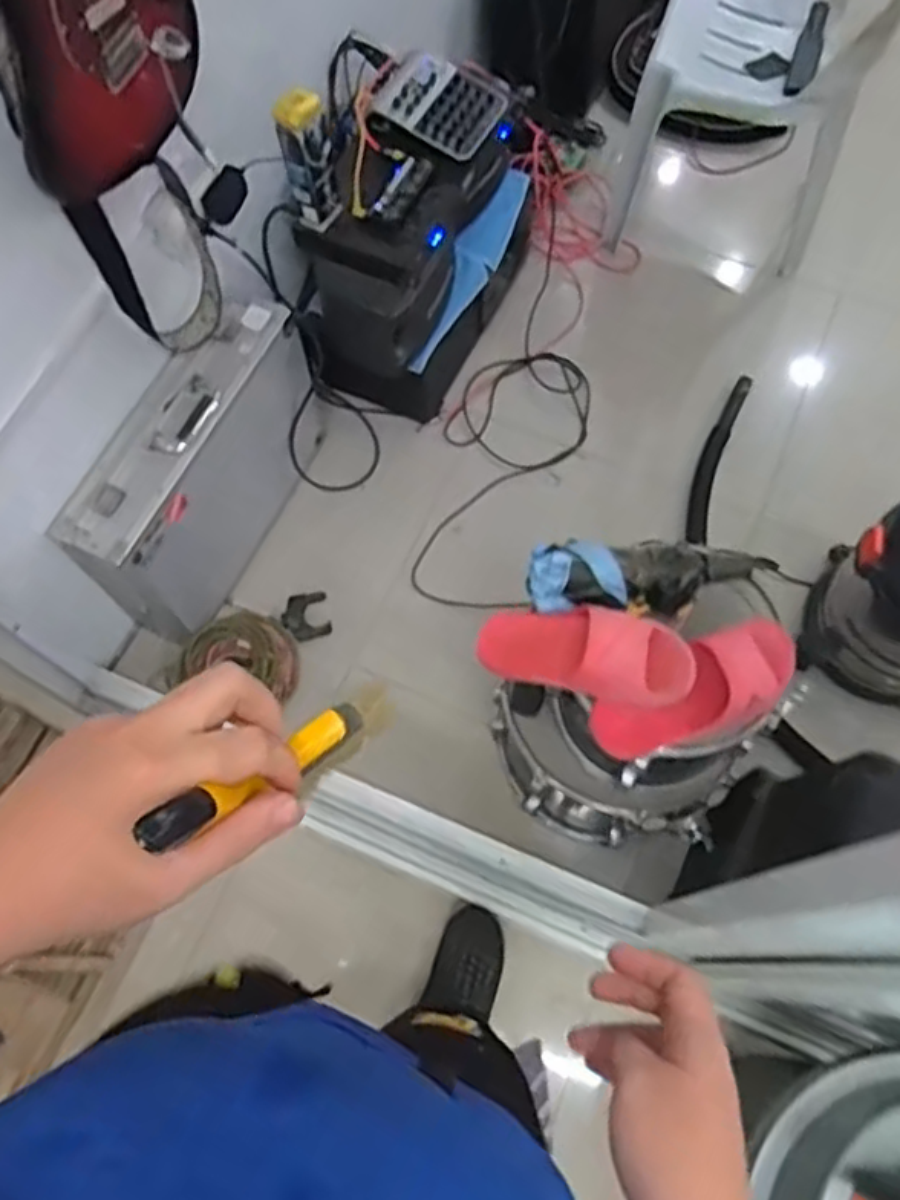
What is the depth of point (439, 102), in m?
1.506
